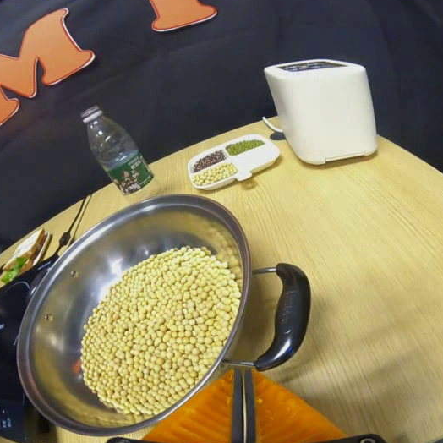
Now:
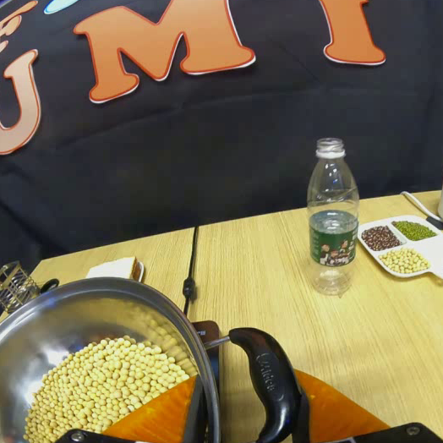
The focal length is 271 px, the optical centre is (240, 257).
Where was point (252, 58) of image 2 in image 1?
[92, 56]
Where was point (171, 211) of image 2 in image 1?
[71, 188]
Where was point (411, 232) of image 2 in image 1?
[239, 148]
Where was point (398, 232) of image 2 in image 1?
[226, 152]
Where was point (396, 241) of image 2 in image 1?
[220, 160]
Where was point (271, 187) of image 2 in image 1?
[140, 147]
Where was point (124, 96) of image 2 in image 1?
[13, 116]
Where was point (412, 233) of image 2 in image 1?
[238, 150]
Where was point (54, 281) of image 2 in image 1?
[3, 266]
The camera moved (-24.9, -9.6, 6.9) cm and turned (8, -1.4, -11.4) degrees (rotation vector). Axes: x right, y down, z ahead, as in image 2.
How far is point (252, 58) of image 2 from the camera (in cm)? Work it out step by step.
Same point in image 1: (92, 56)
Lens distortion: too large to triangulate
Depth by eye ≈ 38.8 cm
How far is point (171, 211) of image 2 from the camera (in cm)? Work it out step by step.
Same point in image 1: (71, 188)
Lens distortion: too large to triangulate
Depth by eye ≈ 60.3 cm
